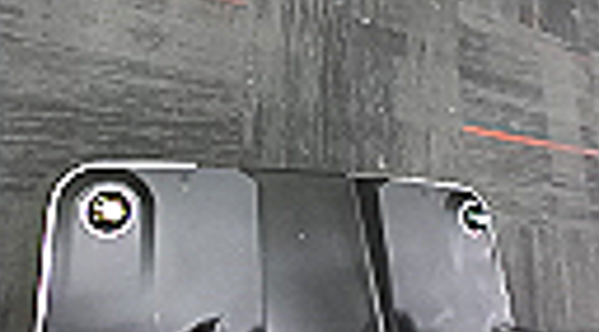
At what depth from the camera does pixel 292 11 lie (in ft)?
3.04

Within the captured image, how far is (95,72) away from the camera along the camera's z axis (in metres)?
0.70

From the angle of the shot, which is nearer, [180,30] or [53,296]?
[53,296]

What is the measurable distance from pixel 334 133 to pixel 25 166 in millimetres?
592

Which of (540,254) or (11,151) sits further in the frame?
(540,254)

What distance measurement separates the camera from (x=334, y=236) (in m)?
0.59

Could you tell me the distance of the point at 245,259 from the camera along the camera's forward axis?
1.659 ft

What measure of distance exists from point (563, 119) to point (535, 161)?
22.6 centimetres

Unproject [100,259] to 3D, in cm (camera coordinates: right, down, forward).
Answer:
(-20.7, 9.8, 42.8)

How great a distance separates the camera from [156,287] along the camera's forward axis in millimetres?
446

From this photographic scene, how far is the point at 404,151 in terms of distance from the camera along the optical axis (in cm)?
102.3

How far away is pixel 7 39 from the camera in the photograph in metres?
0.64

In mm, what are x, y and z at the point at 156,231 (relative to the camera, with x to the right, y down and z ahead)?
(-158, 73, 459)

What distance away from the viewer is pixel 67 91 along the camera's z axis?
2.217 ft

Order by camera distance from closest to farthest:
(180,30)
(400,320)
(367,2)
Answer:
1. (400,320)
2. (180,30)
3. (367,2)

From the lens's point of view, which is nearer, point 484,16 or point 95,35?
point 95,35

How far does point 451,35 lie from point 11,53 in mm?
1041

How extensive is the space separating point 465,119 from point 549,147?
358 millimetres

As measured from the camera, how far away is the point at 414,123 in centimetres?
105.5

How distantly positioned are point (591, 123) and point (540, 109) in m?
0.27

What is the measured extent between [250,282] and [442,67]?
866 millimetres

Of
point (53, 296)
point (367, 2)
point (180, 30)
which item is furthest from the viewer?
point (367, 2)

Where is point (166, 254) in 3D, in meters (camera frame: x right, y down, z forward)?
(-0.148, 0.099, 0.459)
